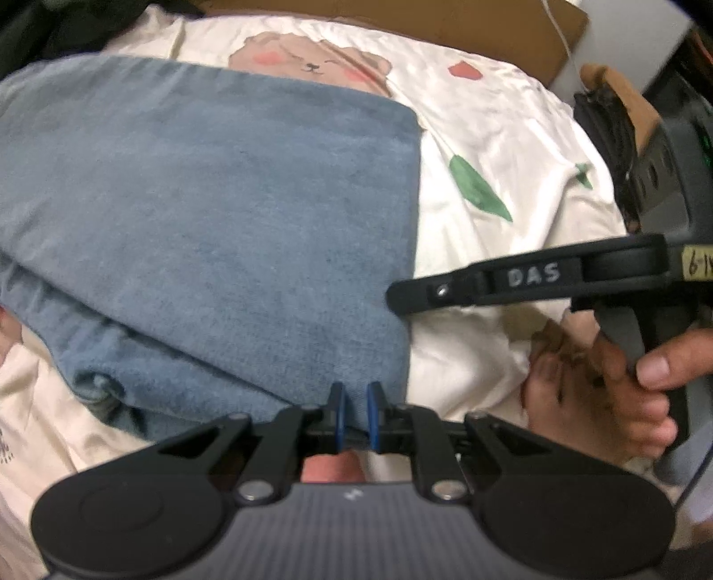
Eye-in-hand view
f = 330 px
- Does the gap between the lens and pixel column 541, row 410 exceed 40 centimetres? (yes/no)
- No.
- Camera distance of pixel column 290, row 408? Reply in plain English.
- Somewhere near 10.4 centimetres.
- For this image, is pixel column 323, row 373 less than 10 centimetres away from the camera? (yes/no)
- No.
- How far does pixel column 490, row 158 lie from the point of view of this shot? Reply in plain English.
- Close to 28.8 centimetres.
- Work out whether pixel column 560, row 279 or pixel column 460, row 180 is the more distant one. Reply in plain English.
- Pixel column 460, row 180 sits farther back.
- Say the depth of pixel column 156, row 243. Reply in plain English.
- Around 17.3 centimetres.
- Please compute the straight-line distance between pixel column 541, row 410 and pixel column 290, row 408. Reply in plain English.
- 16.6 centimetres
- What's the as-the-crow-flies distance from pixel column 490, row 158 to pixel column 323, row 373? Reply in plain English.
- The distance is about 27.4 centimetres.
